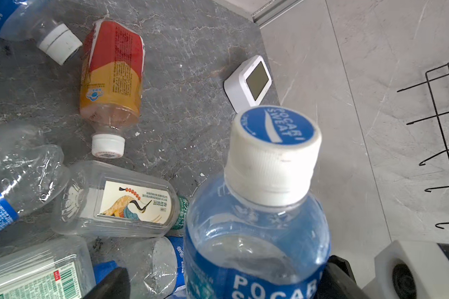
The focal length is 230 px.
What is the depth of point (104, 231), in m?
0.19
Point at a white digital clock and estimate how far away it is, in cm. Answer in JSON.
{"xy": [248, 83], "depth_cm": 46.3}
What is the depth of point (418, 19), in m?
0.52
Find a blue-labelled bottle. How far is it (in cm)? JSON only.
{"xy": [235, 294], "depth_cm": 7.9}
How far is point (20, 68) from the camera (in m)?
0.22
